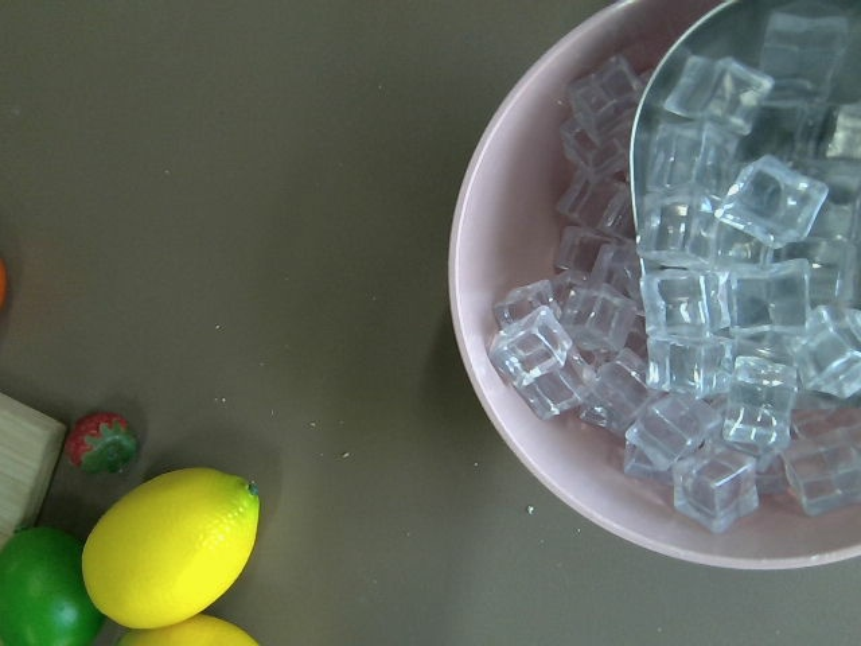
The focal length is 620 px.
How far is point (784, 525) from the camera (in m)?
0.22
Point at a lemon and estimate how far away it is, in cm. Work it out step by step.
Position in the image: (171, 544)
Edge pixels: (126, 496), (222, 592)
Span in the image = √((222 - 126)² + (592 - 496)²) = 136 px
Real span ≈ 6.4 cm
Depth = focal length × real span / span in the image = 620 × 6.4 / 136 = 29.2 cm
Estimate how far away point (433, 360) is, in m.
0.32
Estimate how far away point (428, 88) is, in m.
0.32
